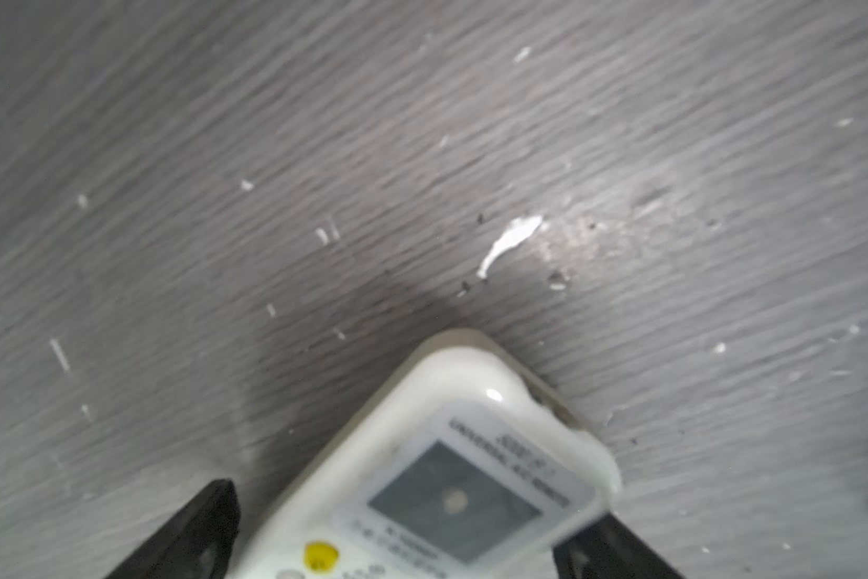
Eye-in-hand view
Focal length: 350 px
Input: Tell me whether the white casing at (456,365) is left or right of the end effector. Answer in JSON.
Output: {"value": "right"}
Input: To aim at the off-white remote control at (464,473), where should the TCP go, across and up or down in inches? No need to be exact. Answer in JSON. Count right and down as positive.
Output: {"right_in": 1, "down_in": -1}
